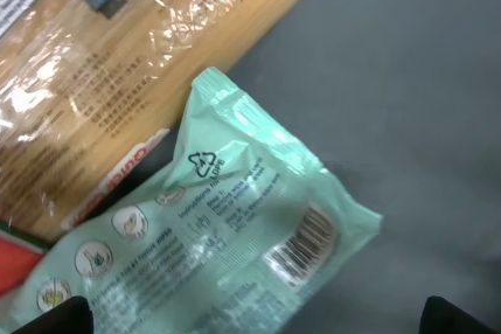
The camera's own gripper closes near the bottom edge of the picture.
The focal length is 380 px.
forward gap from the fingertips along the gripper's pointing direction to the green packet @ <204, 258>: 0.034 metres.
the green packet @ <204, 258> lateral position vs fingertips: 0.014 metres left.
